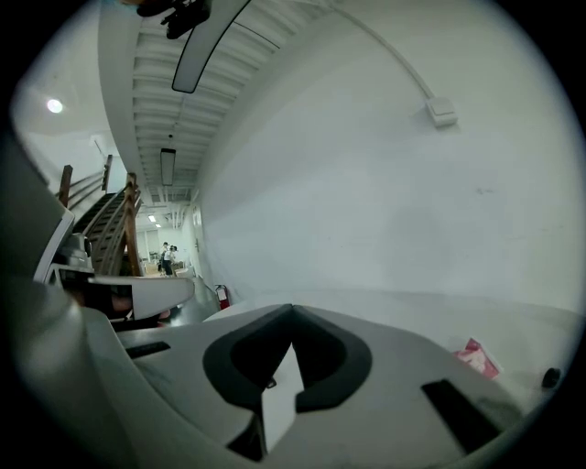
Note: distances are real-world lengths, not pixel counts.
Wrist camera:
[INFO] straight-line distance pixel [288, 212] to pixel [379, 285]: 550 millimetres
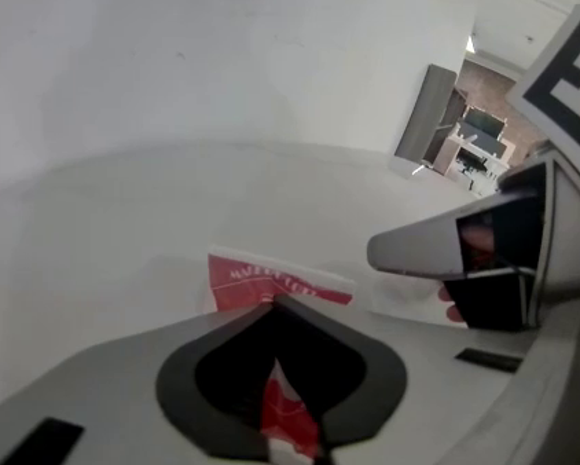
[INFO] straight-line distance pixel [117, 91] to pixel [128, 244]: 196 millimetres
